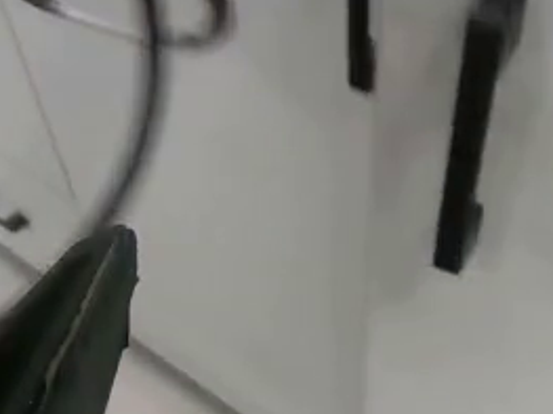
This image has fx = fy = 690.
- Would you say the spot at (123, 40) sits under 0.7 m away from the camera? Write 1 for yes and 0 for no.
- 1
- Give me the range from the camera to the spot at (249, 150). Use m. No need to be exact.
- The spot at (249, 150) sits about 0.47 m away.
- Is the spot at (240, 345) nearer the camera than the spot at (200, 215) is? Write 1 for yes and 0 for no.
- 0
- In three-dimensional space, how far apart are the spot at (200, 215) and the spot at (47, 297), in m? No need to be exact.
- ~0.46 m
